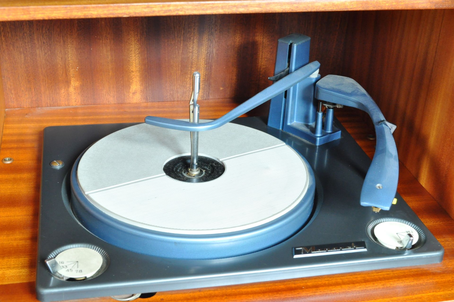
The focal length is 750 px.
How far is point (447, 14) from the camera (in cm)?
74.1
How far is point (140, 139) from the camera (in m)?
0.79
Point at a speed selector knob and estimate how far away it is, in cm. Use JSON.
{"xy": [76, 263], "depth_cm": 63.0}
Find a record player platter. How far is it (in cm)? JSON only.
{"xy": [191, 206], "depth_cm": 67.3}
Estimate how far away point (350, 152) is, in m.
0.82
